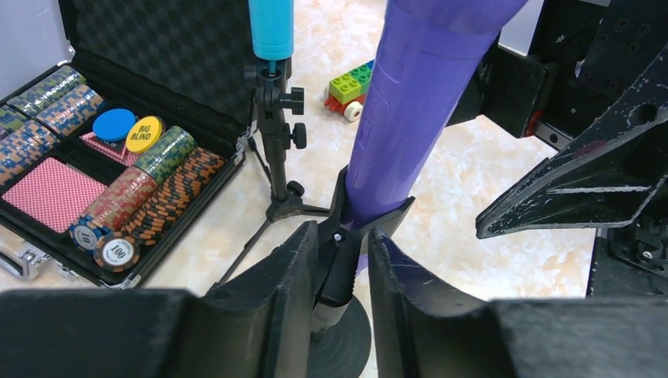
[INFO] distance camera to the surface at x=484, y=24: 9.1cm
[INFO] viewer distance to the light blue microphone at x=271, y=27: 24.7cm
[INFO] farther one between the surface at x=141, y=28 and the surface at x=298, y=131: The surface at x=141, y=28
